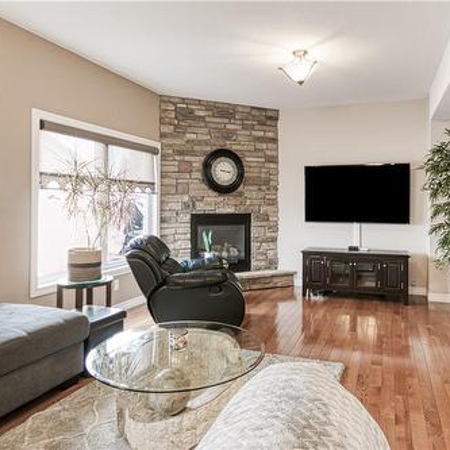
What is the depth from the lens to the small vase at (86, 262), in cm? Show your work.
Edges: (66, 264), (102, 264)
Physical span parallel to the image plane ≈ 30.5 cm
Span in pixels = 102 - 66 = 36 px
Focal length ≈ 370 px
Depth = focal length * physical span / span in pixels = 370 * 30.5 / 36 = 313.5 cm
